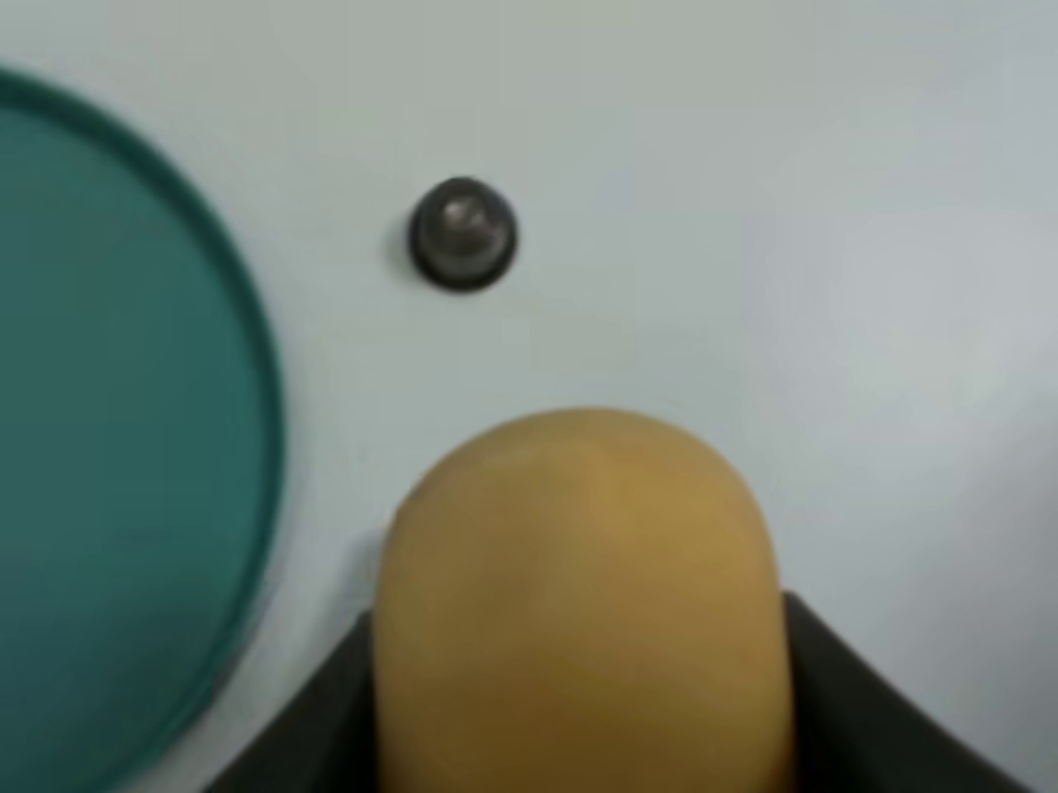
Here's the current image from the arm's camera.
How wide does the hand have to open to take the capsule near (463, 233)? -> Roughly 3.6 centimeters.
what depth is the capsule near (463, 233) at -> 31.3 centimeters, roughly.
